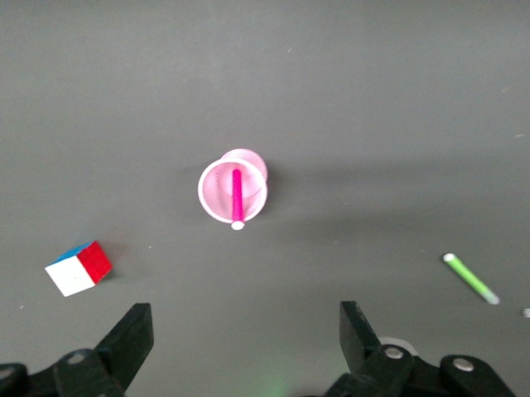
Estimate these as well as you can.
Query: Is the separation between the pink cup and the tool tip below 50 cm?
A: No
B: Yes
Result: B
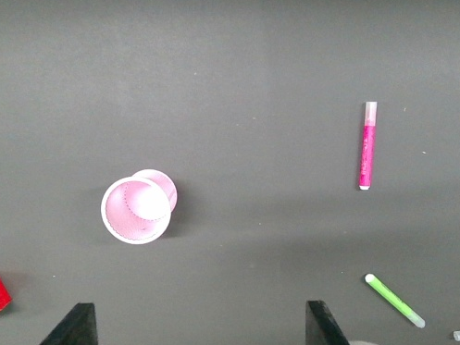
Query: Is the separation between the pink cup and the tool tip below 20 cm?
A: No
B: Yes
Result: A
